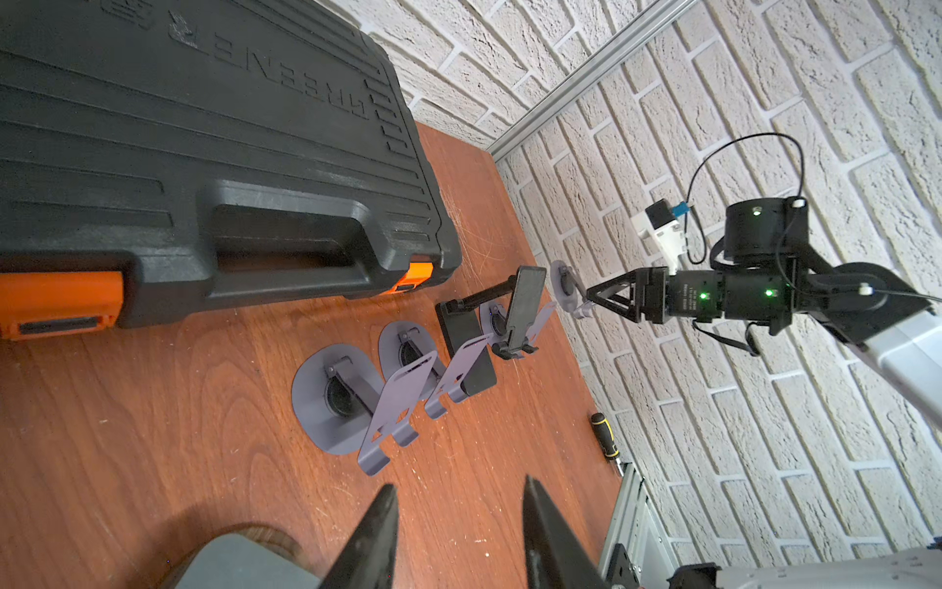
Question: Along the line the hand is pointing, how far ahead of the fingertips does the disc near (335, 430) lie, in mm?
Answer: Around 134 mm to go.

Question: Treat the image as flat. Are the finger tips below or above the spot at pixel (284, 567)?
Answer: In the image, the finger tips are above the spot at pixel (284, 567).

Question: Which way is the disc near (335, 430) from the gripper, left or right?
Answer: Confirmed: left.

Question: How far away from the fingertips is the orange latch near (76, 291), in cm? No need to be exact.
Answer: roughly 18 cm

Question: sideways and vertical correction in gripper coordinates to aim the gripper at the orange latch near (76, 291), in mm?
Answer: Shift 169 mm left and 28 mm up.

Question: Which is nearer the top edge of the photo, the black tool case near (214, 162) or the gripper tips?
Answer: The black tool case near (214, 162) is nearer the top of the photo than the gripper tips.

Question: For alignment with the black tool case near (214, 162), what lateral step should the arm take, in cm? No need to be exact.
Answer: That's 15 cm left.

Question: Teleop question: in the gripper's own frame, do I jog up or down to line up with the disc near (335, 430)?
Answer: Shift down.

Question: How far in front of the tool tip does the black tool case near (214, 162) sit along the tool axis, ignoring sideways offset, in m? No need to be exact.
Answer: Roughly 0.15 m ahead of the tips.

